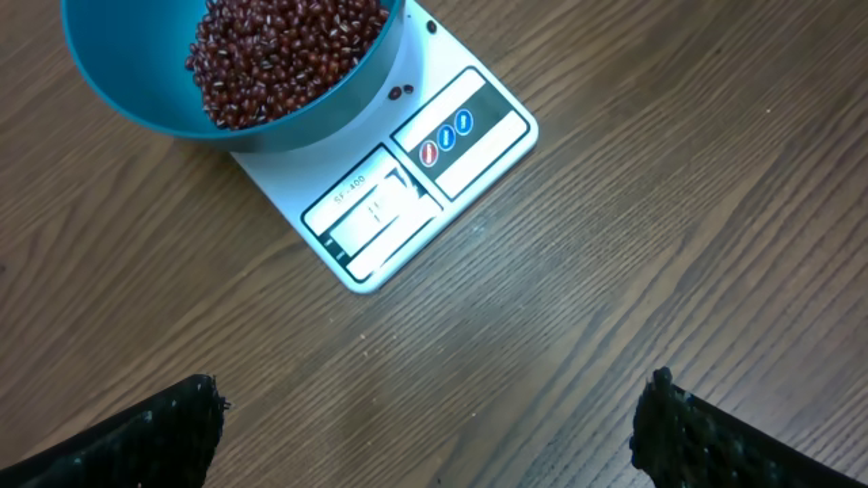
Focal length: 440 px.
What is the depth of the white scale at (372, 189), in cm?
26.8
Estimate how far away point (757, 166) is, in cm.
26.6
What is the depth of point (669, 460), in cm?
8.4
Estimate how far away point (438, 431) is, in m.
0.26
